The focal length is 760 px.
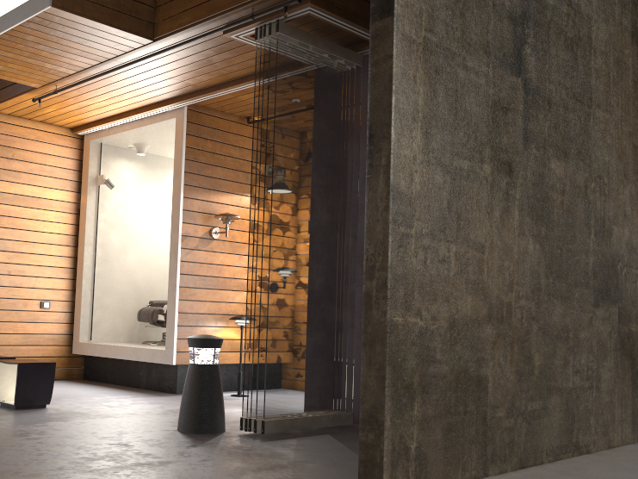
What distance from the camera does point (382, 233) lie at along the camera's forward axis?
146 inches

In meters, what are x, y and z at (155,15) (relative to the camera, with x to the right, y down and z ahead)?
(-1.35, -1.84, 6.25)

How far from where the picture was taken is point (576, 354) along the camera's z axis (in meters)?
5.12

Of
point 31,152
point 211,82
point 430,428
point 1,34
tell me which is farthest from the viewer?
point 31,152

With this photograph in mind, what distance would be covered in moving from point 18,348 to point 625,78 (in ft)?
22.3

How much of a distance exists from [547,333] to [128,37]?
3936 mm

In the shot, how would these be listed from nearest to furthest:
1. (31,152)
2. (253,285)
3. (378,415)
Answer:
(378,415) → (253,285) → (31,152)

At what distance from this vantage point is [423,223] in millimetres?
3886

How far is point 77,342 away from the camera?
8.98 metres

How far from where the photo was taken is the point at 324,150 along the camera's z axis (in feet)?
19.3

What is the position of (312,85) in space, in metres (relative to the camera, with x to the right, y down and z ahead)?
(-0.05, -1.16, 5.81)

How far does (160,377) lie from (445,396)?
190 inches

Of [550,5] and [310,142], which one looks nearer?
[550,5]

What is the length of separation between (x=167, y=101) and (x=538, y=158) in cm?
435

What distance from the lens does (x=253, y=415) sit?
538 centimetres

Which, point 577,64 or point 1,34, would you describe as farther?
point 1,34

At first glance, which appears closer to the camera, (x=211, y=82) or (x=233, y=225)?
(x=211, y=82)

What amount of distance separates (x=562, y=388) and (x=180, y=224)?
14.1 ft

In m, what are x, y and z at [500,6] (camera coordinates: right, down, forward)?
(1.06, -1.36, 4.57)

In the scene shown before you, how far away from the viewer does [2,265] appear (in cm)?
847

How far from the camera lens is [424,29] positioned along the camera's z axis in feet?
13.1

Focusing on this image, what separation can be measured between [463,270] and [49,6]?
3.63 m

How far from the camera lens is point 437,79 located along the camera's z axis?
4046 mm
